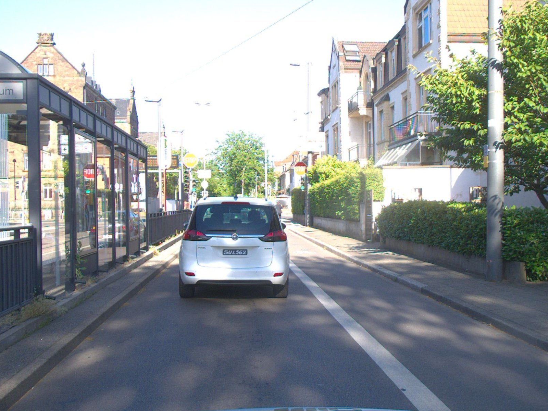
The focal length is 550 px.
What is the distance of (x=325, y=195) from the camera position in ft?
95.5

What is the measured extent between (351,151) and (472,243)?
31.2m

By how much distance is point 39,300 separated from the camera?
6457 millimetres

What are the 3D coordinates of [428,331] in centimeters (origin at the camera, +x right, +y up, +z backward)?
(191, -149, -681)

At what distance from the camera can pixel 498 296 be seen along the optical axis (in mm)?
8489

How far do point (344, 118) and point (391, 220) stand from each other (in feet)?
85.7

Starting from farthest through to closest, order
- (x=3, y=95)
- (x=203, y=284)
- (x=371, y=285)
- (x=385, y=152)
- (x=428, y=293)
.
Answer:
(x=385, y=152) → (x=371, y=285) → (x=428, y=293) → (x=203, y=284) → (x=3, y=95)

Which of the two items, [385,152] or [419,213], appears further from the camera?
[385,152]

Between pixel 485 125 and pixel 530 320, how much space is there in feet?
18.1

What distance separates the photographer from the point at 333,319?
748cm

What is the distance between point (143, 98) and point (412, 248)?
13.1 metres

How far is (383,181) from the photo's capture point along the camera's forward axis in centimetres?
2124

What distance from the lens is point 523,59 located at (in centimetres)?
969

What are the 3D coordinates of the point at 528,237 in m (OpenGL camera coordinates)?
(4.44, -0.53, -9.52)

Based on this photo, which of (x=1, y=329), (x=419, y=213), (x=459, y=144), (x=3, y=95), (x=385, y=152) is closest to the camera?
(x=1, y=329)

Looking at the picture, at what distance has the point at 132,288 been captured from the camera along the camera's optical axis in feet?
30.1

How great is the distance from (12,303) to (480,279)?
7771 millimetres

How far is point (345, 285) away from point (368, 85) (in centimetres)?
3292

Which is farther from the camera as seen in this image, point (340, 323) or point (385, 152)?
point (385, 152)

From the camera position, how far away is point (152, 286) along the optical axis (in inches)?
411

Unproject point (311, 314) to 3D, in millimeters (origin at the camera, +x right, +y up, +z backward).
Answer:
(524, -1457, -7747)

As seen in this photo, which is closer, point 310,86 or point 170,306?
point 170,306

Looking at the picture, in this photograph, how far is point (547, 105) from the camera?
33.0 feet
